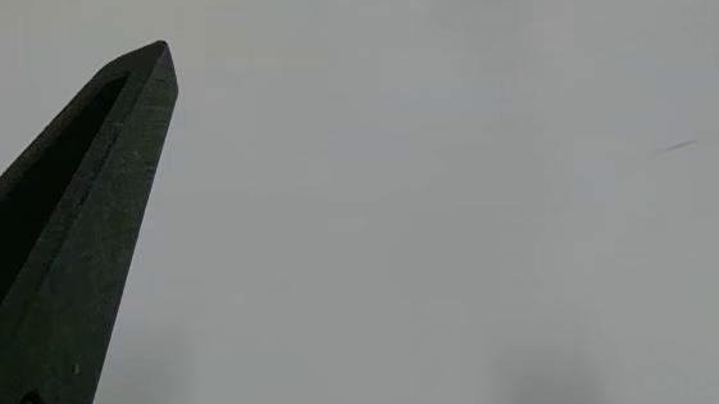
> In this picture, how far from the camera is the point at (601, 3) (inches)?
The depth is 13.7 in.
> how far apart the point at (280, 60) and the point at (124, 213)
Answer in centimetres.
Best guess: 22.8 cm.
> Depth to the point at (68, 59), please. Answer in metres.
0.327 m.
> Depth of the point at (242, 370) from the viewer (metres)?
Its depth is about 0.230 m.
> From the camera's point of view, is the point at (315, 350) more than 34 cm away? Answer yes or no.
no
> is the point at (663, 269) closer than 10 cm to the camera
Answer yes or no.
no
